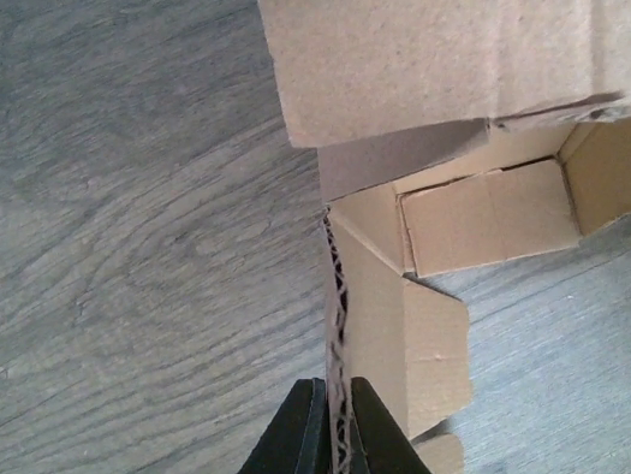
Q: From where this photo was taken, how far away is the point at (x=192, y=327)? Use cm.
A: approx. 28.6 cm
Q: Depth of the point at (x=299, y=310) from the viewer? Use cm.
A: approx. 28.3 cm
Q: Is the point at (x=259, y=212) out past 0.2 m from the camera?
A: yes
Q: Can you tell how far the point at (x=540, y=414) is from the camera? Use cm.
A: approx. 28.3 cm
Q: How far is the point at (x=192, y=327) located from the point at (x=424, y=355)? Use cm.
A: approx. 13.7 cm
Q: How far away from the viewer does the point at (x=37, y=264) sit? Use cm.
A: approx. 28.6 cm
